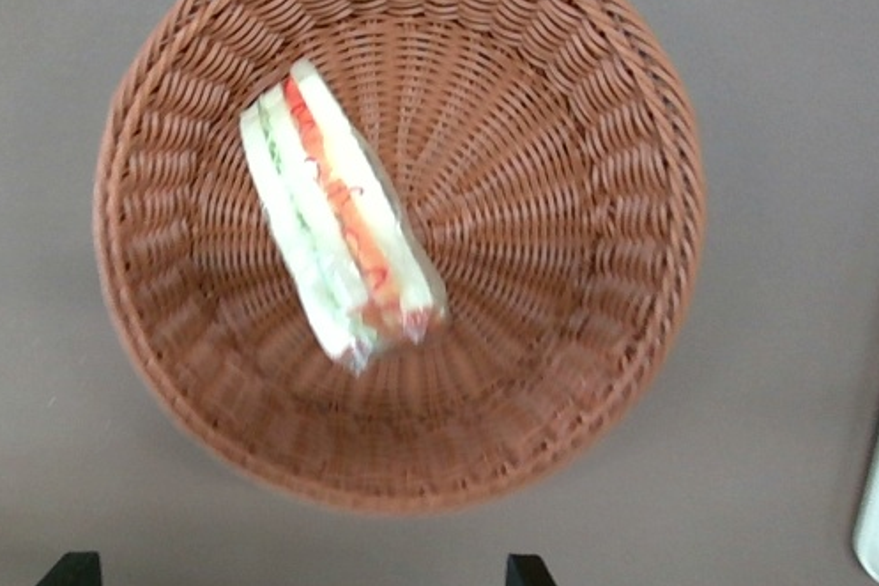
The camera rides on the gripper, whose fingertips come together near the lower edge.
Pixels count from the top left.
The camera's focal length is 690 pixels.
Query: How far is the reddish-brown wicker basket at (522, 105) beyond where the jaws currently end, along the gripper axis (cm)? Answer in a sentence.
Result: Counting only the direction the gripper points, the reddish-brown wicker basket is ahead of the jaw tips by 21.4 cm.
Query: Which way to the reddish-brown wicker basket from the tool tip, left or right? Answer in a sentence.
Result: For alignment with the reddish-brown wicker basket, the direction of travel is right.
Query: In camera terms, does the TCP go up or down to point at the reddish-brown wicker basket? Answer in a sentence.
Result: To point straight at the reddish-brown wicker basket, the robot's hand shifts in its camera picture up.
